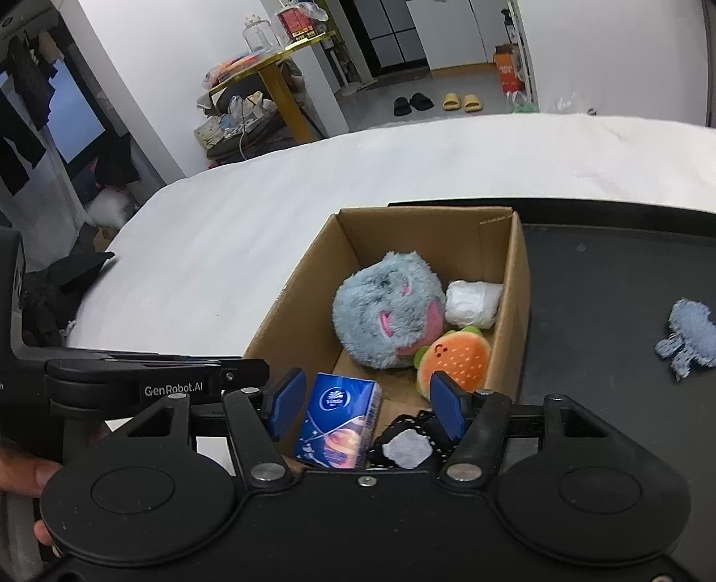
(1) How far is the point at (108, 194) from me, looking through this camera in feet? Roughly is fine.
Solution: 6 ft
(2) How far do you reckon the point at (450, 90) is from the point at (405, 370) in feet? Roughly is fine.
Solution: 7 ft
(3) Can you tell how far the point at (450, 90) is from the camera in feet? Roughly is fine.
Solution: 6 ft
